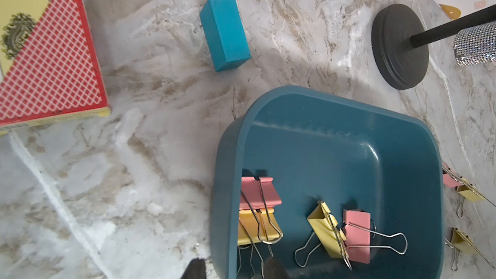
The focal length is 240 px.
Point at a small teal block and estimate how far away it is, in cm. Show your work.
Position in the image: (220, 15)
Edge pixels: (205, 37), (243, 27)
Apparent span = √((243 - 205)² + (37 - 27)²) = 39 px
True span ≈ 3.3 cm
Distance from the camera = focal length · true span / apparent span = 240 · 3.3 / 39 = 20.3 cm
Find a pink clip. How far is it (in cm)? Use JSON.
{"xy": [252, 186], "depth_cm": 20.8}
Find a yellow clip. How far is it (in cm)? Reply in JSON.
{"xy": [320, 224], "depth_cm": 23.3}
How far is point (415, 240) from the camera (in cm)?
24.7
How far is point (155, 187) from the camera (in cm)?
18.3
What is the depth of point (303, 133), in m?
0.248
